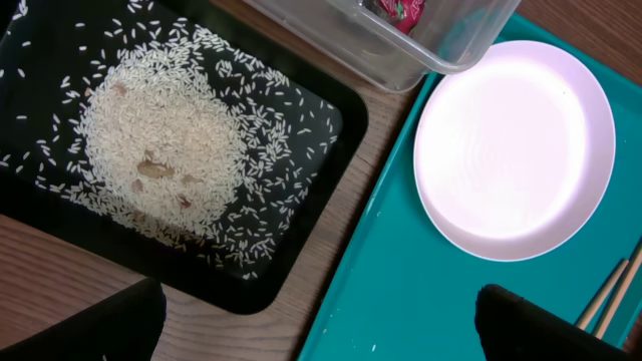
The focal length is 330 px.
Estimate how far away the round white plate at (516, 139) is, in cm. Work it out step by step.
Physical size ≈ 18.6 cm
Edge pixels: (426, 211), (604, 94)
Apparent size = sqrt((604 - 426)^2 + (211 - 94)^2) = 213 px
Distance from the camera = focal length * physical size / apparent size = 330 * 18.6 / 213 = 28.8 cm
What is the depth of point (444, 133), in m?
0.280
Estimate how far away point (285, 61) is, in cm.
25.0
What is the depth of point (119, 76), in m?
0.244
